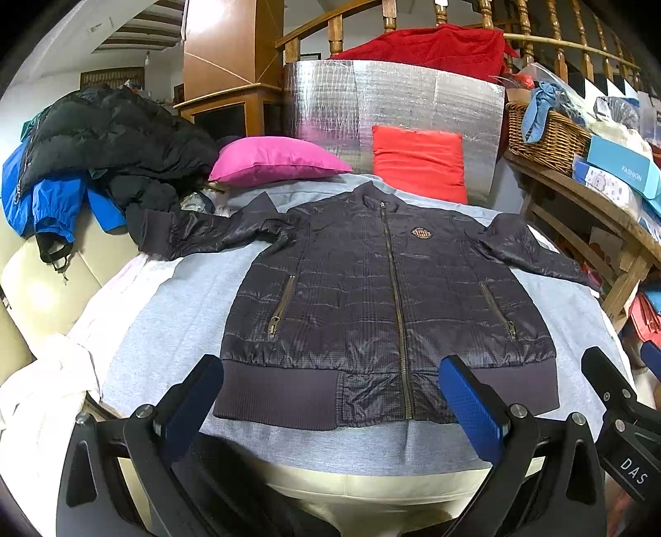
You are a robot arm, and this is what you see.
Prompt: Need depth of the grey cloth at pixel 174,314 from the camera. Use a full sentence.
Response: The camera sees the grey cloth at pixel 174,314 at a depth of 36.5 cm.

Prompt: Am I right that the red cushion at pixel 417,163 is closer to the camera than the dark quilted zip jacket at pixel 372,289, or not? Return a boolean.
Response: False

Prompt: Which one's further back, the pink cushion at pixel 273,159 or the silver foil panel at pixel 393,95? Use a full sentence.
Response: Out of the pink cushion at pixel 273,159 and the silver foil panel at pixel 393,95, the one further from the camera is the silver foil panel.

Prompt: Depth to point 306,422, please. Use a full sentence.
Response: Point 306,422 has a depth from the camera of 24.1 cm.

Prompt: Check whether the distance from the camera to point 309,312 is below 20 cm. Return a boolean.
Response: False

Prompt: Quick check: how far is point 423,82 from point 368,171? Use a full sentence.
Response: The real-world distance between point 423,82 and point 368,171 is approximately 54.7 cm.

